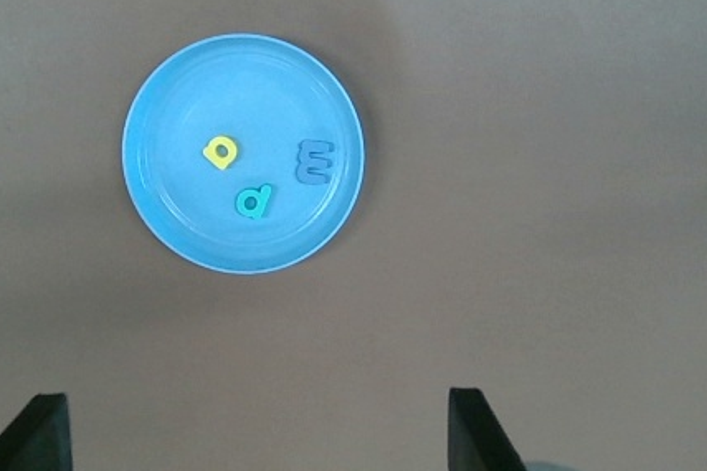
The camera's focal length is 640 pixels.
What is the depth value of the blue plate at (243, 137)? I need it in cm. Return JSON.

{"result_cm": 54.0}

I'd like to know the vertical offset, gripper frame, from my fingers' line to the blue plate. I need it in cm. Return JSON. Count down as positive.

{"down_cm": -4.8}

How far should you strafe to line up with the blue plate? I need it in cm. Return JSON. Count right as positive.

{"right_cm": -4.0}

